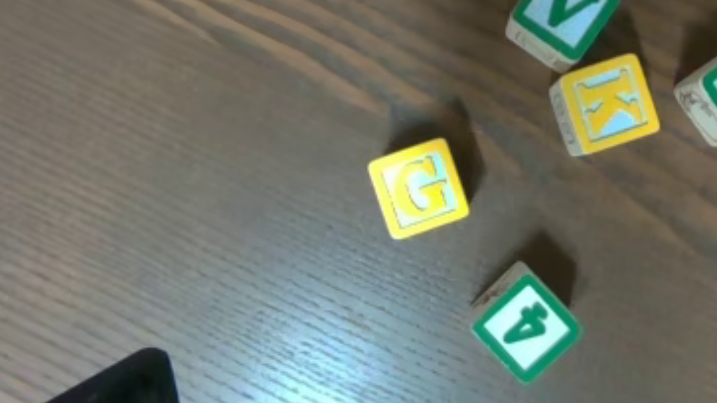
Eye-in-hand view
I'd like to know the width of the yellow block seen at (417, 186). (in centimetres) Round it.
approximately 3cm
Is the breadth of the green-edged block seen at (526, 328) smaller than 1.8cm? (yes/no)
no
